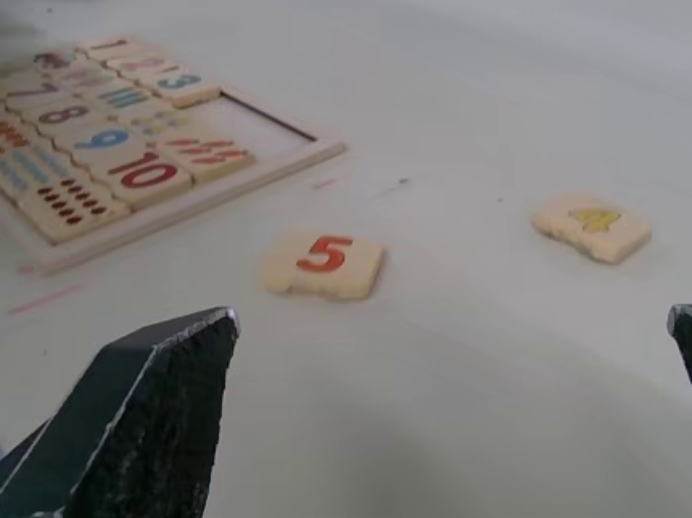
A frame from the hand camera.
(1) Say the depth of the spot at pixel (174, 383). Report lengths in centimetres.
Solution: 7.7 cm
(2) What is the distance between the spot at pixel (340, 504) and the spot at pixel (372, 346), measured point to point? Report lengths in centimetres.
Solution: 5.0 cm
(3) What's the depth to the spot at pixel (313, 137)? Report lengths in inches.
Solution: 10.9 in
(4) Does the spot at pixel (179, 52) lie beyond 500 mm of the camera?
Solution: no
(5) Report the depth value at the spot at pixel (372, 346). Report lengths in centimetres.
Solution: 17.4 cm
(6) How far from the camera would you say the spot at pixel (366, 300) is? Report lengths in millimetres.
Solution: 191 mm
